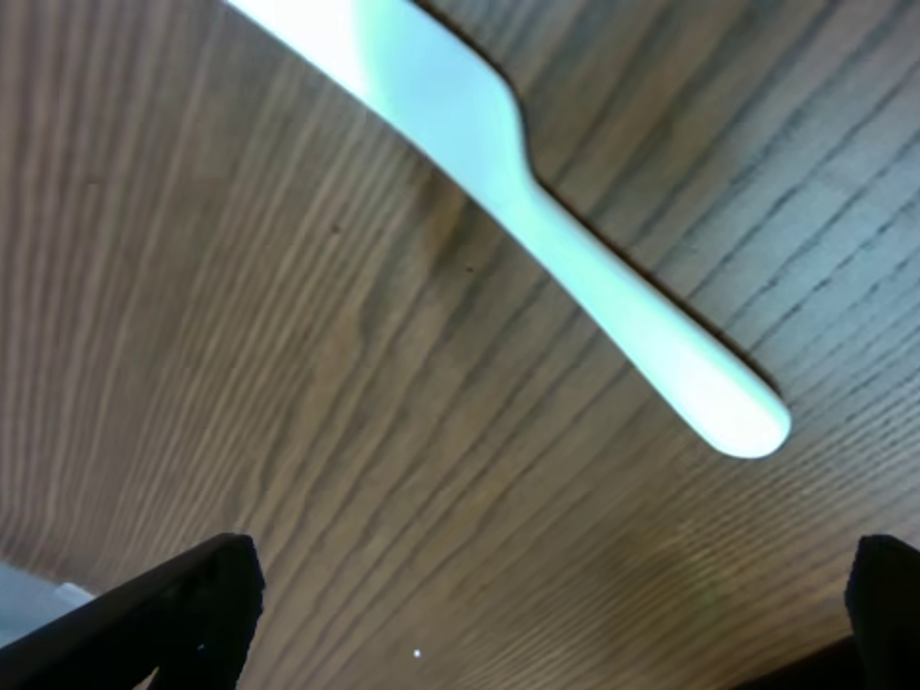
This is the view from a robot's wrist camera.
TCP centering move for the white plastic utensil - Left 1.2 inches and up 2.9 inches.
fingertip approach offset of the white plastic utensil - 2.2 inches.
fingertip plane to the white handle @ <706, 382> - 2.6 inches.
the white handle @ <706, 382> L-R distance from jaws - Right 1.6 inches.
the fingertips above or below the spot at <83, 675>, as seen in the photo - Above.
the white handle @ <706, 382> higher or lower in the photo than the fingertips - Higher.
